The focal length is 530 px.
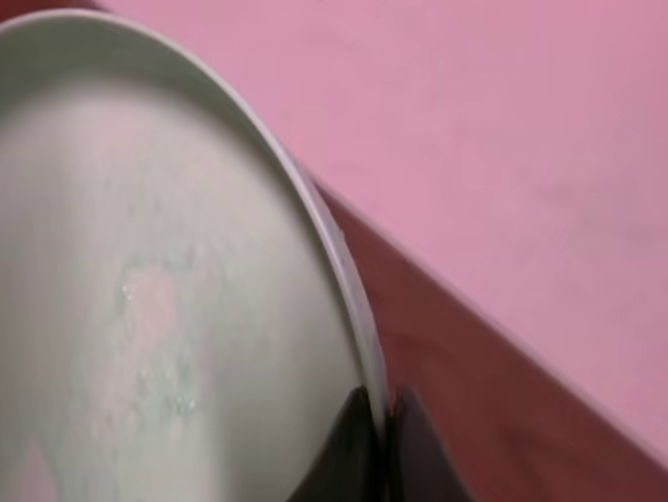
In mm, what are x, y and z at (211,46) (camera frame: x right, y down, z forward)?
(-129, -217, 561)

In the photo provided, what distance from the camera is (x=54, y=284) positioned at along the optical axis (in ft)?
0.521

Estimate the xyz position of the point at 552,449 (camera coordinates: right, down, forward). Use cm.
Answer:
(17.6, 16.0, 41.2)

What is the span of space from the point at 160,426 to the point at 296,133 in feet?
1.410

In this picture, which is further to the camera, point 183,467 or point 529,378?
point 529,378

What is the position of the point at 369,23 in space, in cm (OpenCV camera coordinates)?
(3.2, -20.0, 45.5)

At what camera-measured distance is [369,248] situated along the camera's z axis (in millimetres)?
512

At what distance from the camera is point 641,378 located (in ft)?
1.401

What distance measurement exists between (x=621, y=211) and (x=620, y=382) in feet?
0.508

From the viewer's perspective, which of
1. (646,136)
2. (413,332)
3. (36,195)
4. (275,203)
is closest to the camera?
(275,203)

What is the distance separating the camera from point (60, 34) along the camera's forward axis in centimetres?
14.6

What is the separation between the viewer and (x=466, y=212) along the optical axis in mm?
465

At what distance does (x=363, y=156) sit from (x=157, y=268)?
38.2cm

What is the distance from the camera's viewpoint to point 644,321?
41.0cm

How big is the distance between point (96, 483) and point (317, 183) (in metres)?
0.421

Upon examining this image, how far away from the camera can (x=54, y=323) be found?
0.520 feet

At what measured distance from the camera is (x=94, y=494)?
0.148m

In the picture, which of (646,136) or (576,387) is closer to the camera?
(646,136)

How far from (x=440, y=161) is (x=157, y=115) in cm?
35.3

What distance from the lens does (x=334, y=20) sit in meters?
0.473

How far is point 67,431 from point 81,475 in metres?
0.013

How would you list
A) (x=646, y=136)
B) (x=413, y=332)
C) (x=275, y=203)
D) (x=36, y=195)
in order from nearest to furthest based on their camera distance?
(x=275, y=203) < (x=36, y=195) < (x=646, y=136) < (x=413, y=332)

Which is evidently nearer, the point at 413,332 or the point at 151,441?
the point at 151,441
